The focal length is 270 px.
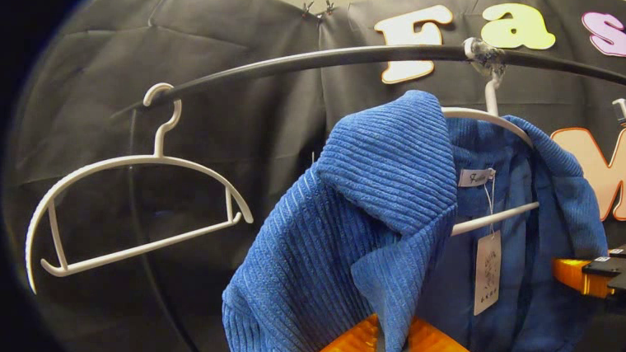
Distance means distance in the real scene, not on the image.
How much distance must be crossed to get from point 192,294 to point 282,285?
1.873ft

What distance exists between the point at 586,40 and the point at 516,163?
68.1 centimetres

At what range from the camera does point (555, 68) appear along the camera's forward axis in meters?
0.154

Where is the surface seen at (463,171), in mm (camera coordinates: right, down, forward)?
(119, -5, 185)

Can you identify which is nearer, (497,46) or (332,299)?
(332,299)

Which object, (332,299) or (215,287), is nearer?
(332,299)

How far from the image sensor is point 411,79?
711mm

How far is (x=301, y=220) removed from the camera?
11.9 centimetres

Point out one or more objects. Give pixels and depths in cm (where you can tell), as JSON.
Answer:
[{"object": "empty white hanger", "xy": [130, 211]}, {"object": "dark rail", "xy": [327, 60], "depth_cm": 20.5}, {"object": "blue ribbed garment", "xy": [376, 214]}]

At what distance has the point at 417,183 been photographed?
0.349 feet

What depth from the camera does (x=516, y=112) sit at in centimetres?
50.3

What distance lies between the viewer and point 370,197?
10.9 cm

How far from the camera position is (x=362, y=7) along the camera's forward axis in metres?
0.858

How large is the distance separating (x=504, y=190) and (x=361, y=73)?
2.473ft

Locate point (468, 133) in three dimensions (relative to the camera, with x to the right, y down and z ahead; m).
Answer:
(0.124, -0.042, 0.185)

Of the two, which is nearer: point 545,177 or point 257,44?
point 545,177

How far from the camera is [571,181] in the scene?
0.541ft

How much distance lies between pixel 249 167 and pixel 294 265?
2.114 feet
